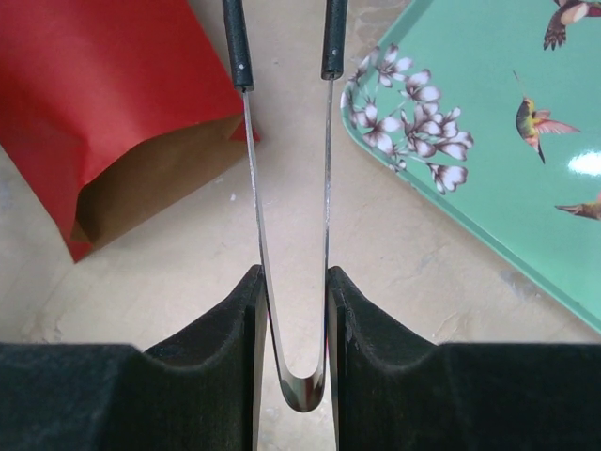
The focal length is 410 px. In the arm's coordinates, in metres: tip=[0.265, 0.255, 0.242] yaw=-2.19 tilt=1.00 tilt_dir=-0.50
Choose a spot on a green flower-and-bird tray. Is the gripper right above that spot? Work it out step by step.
Green flower-and-bird tray: pixel (507, 169)
Spot straight below the gripper: (346, 271)
Error right in the picture ≈ 0.140 m
Error up in the picture ≈ 0.086 m
Picture right, in the arm's axes = (cos(yaw), sin(yaw)) = (cos(-2.19), sin(-2.19)) = (-0.580, -0.814)
Picture up, in the arm's axes = (-sin(yaw), cos(yaw)) = (0.814, -0.580)
Move = error right * picture right + error up * picture up = 0.140 * (-0.580, -0.814) + 0.086 * (0.814, -0.580) = (-0.011, -0.164) m
New position = tip + move = (0.265, 0.255) + (-0.011, -0.164) = (0.254, 0.091) m
Distance to move = sqrt((-0.011)^2 + (-0.164)^2) = 0.164 m
Lined up (within 0.02 m)? 0.164 >= 0.02, so no
